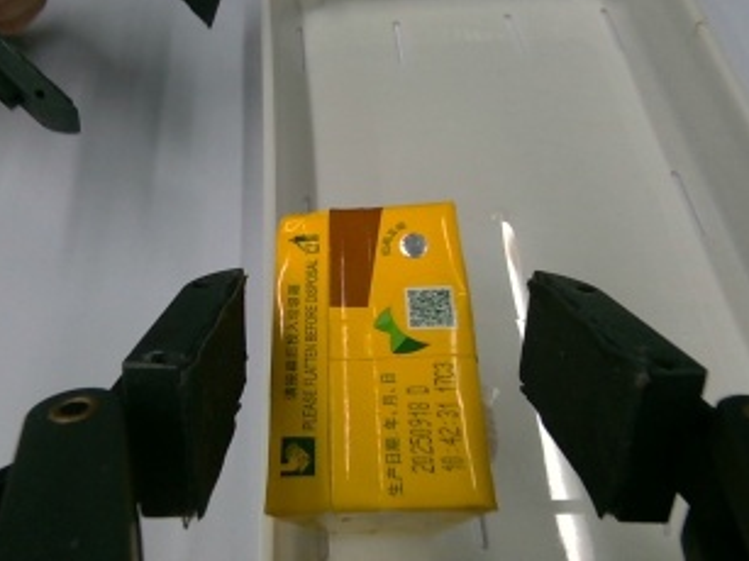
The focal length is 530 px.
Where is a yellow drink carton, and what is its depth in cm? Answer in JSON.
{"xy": [379, 445], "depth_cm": 9.5}
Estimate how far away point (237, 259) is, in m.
0.240
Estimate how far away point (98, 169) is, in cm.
26.6
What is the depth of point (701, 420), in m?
0.068
